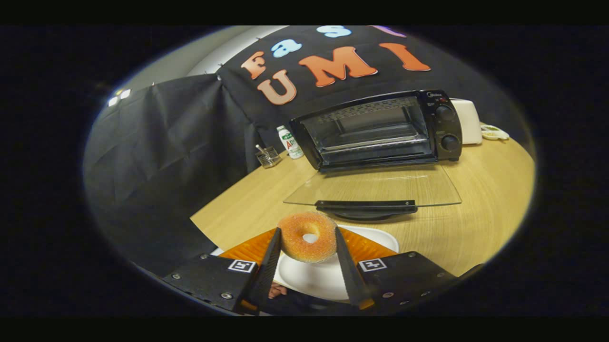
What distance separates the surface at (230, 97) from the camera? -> about 1.071 meters
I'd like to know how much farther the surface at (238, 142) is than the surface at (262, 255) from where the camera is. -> about 1.073 meters
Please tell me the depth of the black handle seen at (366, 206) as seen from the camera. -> about 0.195 meters
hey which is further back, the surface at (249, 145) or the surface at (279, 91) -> the surface at (249, 145)
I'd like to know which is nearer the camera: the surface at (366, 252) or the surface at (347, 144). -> the surface at (366, 252)
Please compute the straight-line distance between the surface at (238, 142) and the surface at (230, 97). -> about 0.497 meters
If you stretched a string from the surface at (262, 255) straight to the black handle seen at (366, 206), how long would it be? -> about 0.152 meters
